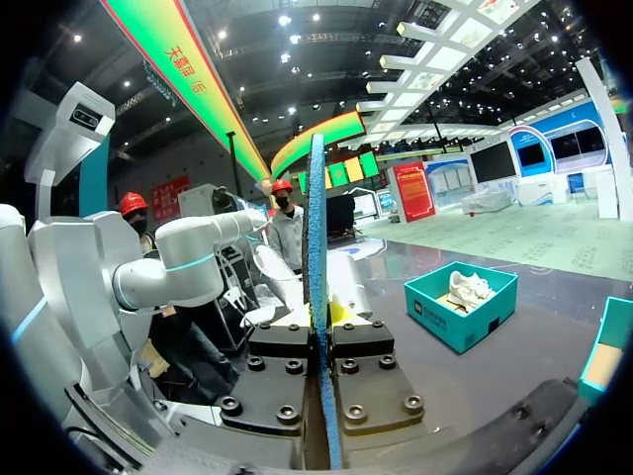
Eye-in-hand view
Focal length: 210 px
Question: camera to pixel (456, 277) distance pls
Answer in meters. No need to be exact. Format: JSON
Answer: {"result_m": 0.7}

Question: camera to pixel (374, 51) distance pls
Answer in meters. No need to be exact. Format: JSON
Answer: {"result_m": 4.7}

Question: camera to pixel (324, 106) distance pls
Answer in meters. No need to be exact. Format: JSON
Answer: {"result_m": 6.9}

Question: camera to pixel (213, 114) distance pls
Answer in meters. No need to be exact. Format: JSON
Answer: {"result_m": 5.3}

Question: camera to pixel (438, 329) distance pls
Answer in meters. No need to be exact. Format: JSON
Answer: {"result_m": 0.5}

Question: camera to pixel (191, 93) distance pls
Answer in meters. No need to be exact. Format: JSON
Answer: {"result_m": 4.2}

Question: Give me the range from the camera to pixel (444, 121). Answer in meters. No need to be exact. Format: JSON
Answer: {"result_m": 7.7}

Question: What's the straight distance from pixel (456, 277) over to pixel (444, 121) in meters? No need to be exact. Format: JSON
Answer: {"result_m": 10.2}

